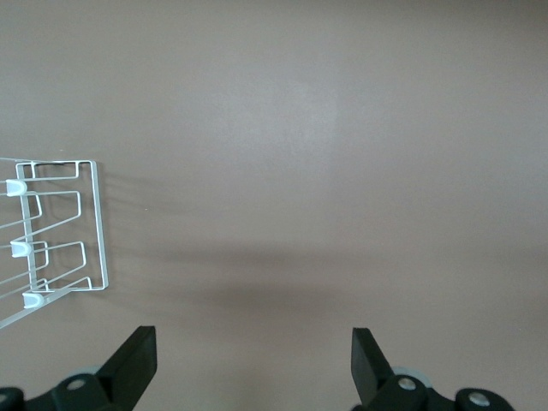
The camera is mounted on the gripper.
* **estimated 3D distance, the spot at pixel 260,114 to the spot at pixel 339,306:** 36.3 cm
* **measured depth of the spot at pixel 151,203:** 57.6 cm
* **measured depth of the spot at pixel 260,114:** 55.6 cm
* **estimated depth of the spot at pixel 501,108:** 54.8 cm
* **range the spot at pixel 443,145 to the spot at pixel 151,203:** 50.9 cm
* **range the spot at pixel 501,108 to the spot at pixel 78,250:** 76.9 cm
